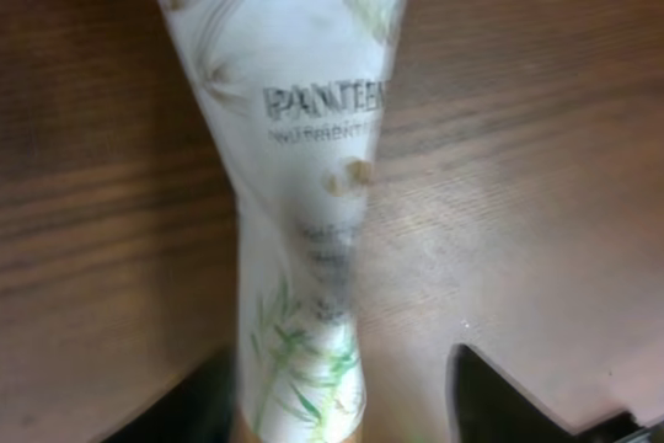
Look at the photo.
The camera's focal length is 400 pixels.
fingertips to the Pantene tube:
6.9 cm
